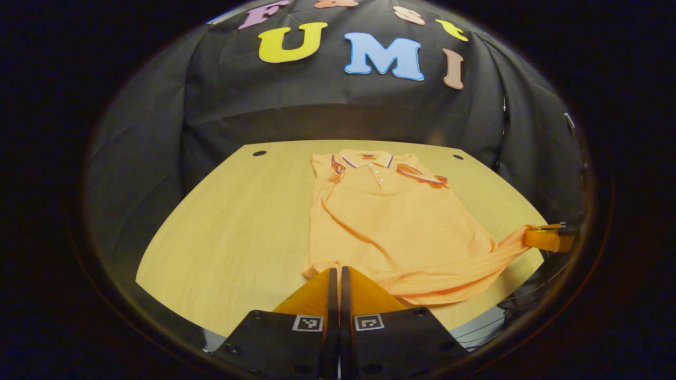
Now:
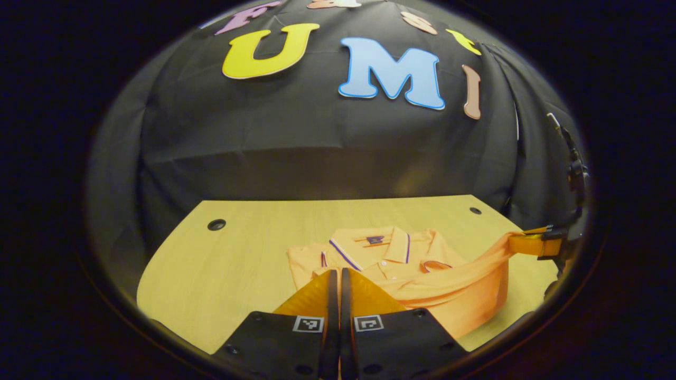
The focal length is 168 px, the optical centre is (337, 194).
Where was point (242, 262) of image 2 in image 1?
[282, 165]
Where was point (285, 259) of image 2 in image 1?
[309, 162]
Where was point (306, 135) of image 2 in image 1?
[324, 97]
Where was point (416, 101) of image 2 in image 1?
[400, 75]
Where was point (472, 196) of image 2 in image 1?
[459, 149]
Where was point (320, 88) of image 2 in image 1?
[331, 67]
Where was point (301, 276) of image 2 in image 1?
[318, 167]
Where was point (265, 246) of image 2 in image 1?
[297, 158]
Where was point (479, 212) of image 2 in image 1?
[462, 158]
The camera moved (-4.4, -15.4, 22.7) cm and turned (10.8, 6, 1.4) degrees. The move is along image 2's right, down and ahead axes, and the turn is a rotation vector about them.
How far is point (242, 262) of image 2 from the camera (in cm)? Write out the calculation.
In image 1: (282, 165)
Lens distortion: too large to triangulate
Depth by eye: about 26.3 cm
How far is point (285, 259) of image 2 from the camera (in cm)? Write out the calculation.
In image 1: (309, 162)
Lens distortion: too large to triangulate
Depth by eye: about 28.8 cm
